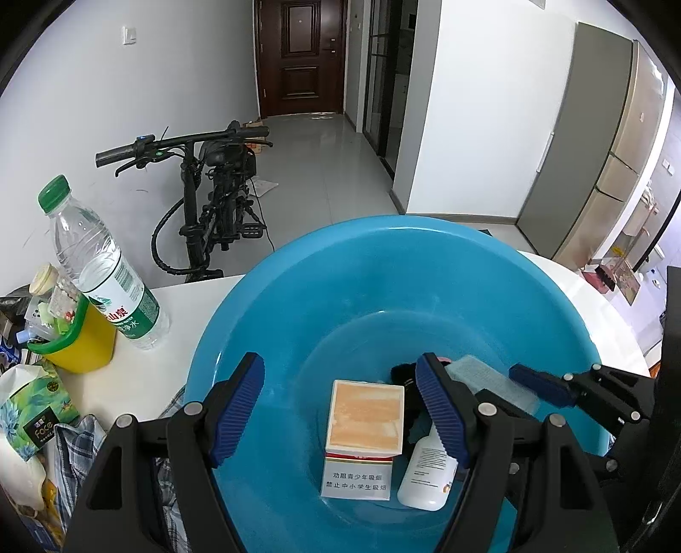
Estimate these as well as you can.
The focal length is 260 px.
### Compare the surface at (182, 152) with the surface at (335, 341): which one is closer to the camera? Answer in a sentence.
Depth-wise, of the surface at (182, 152) and the surface at (335, 341), the nearer is the surface at (335, 341).

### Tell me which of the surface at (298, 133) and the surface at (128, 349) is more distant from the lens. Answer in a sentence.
In this photo, of the surface at (298, 133) and the surface at (128, 349), the more distant one is the surface at (298, 133).

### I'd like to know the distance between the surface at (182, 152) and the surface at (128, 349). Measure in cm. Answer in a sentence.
The surface at (182, 152) and the surface at (128, 349) are 125.8 centimeters apart.

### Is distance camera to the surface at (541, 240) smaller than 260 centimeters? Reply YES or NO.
YES

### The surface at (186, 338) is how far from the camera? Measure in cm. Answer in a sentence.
Seen from the camera, the surface at (186, 338) lies at a depth of 26.2 centimeters.

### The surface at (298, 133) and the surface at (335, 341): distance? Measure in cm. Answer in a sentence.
Measured point to point, the surface at (298, 133) and the surface at (335, 341) are 300.4 centimeters apart.

